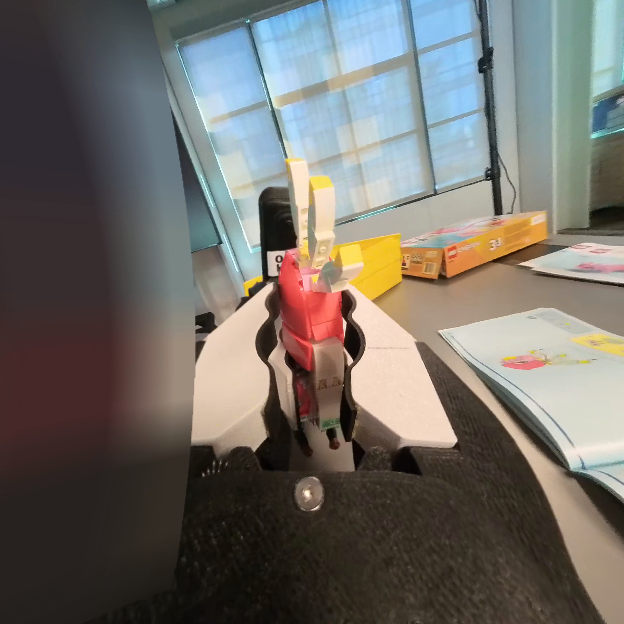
- Distance of the orange box at (473, 246) from the lens?
A. 78cm
B. 50cm
- B
- Which has more distance from the camera: the fins at (314, 216) or pixel (474, 50)?
A. the fins at (314, 216)
B. pixel (474, 50)
- B
- Say which is nearer to the lens: pixel (374, 266) or pixel (300, 56).
A. pixel (300, 56)
B. pixel (374, 266)
- B
- I want to know how far pixel (525, 81) is from the camera.
A. 259cm
B. 151cm
C. 88cm
- A
- What is the distance between the camera and pixel (448, 13)?
A. 257cm
B. 126cm
C. 88cm
D. 180cm
- A
